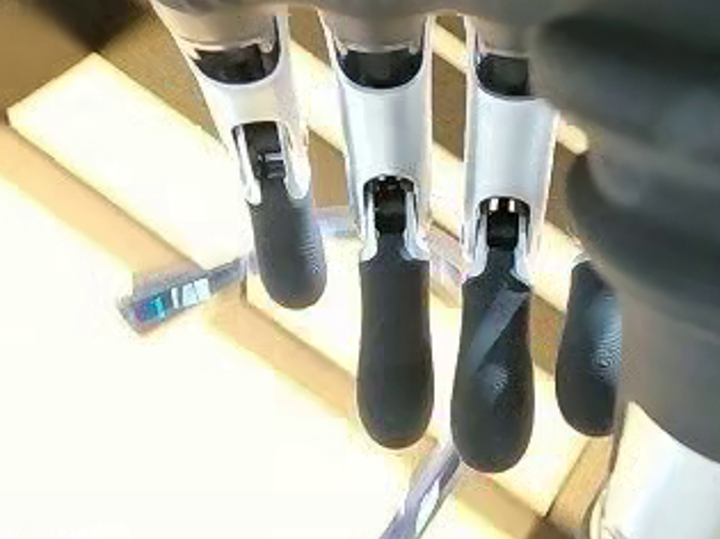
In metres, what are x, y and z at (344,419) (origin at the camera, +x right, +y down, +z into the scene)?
(-0.014, 0.130, 0.612)

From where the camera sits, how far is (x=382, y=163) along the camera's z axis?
0.142 metres

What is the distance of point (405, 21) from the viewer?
10.3cm

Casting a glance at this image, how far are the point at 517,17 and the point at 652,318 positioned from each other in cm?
3.7

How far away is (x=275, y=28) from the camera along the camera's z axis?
123 mm

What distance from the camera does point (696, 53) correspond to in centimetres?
6.0

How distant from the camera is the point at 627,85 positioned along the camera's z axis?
0.210 ft

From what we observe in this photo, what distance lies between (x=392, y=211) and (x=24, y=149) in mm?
630

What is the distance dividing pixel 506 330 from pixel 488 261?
1.5cm

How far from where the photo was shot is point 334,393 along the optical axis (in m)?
0.621

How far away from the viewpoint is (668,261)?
0.069 meters

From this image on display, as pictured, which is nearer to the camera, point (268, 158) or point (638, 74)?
point (638, 74)

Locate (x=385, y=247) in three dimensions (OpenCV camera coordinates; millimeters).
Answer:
(5, -4, 147)

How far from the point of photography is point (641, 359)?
0.276 ft

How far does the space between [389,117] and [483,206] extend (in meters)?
0.024

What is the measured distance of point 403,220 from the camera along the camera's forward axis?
147mm

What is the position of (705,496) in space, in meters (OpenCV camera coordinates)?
(0.045, 0.029, 0.086)

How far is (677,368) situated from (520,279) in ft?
0.219
